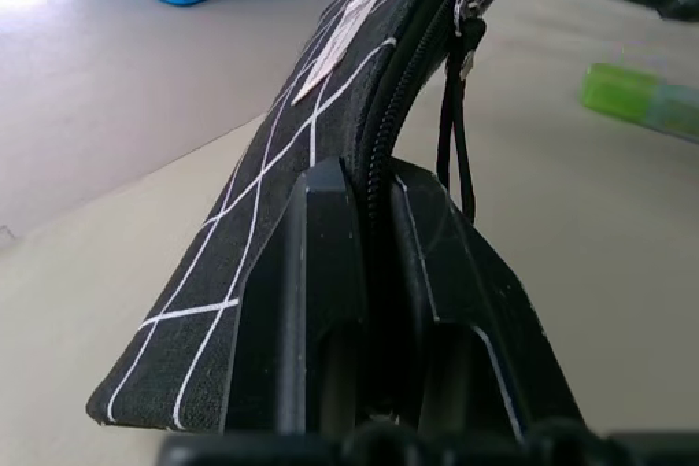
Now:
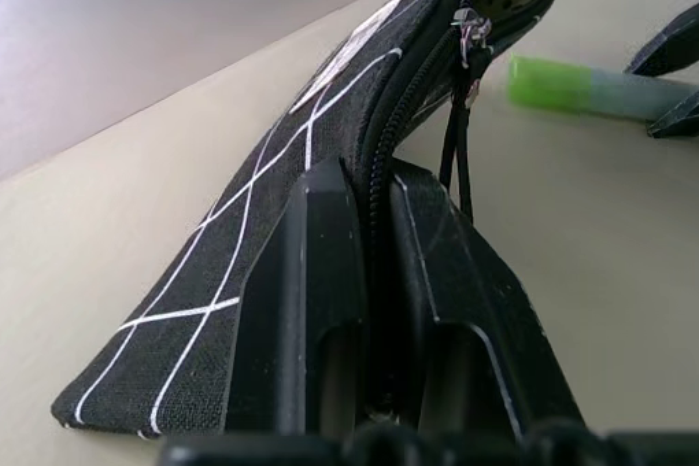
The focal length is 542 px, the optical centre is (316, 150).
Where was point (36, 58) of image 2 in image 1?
[123, 87]
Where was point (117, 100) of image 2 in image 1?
[196, 127]
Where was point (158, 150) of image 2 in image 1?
hidden
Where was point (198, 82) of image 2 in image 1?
hidden
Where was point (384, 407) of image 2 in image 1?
on the gripper
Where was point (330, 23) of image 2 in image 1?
hidden
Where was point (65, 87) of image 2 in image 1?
[149, 114]
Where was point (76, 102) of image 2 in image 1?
[160, 128]
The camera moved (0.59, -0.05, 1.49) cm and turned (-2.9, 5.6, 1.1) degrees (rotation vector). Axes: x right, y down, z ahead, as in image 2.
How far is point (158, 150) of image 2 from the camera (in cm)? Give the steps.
Match in image 1: hidden, so can't triangulate
Estimated depth ≈ 23.1 cm
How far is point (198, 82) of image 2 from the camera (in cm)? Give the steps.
Match in image 1: hidden, so can't triangulate
Estimated depth ≈ 27.3 cm
